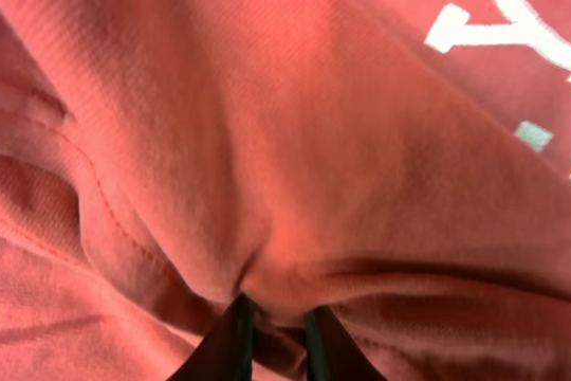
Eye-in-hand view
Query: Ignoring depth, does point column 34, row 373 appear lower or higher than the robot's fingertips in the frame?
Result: lower
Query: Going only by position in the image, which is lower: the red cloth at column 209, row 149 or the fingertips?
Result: the fingertips
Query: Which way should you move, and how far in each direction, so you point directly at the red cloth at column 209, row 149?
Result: left by 1.8 centimeters, up by 4.3 centimeters
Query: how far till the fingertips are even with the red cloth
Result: 1.4 centimeters
